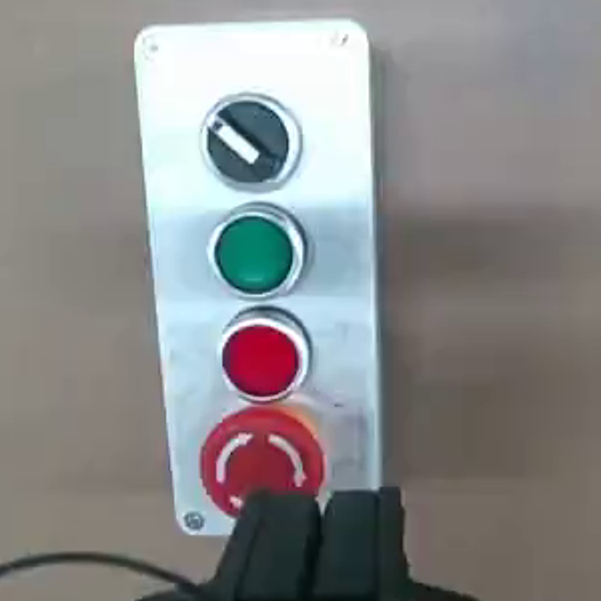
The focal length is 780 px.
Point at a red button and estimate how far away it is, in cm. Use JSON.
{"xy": [257, 459], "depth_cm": 23.6}
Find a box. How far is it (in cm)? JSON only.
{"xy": [327, 269], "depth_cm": 24.4}
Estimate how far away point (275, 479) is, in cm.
23.7
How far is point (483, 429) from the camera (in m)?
0.328
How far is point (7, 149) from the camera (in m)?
0.307
